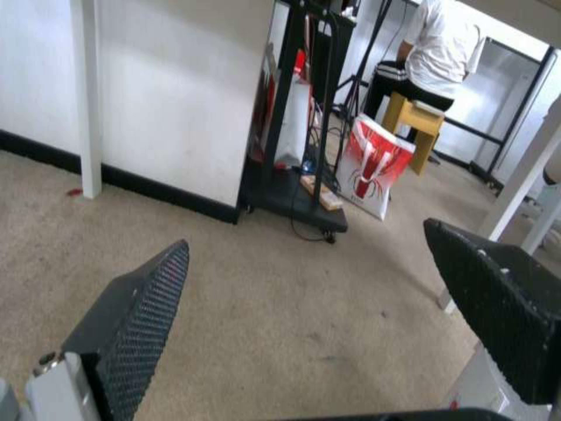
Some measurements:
**Question:** Of the two, pixel <429, 199> and pixel <512, 70>, which is closest to the camera?
1) pixel <429, 199> 2) pixel <512, 70>
**Answer:** 1) pixel <429, 199>

**Question:** Which is nearest the camera out of pixel <489, 123> and pixel <193, 89>?
1) pixel <489, 123> 2) pixel <193, 89>
**Answer:** 2) pixel <193, 89>

**Question:** What's the depth of pixel <175, 221> in this frame?
1) 88 cm 2) 51 cm 3) 152 cm 4) 29 cm
**Answer:** 1) 88 cm

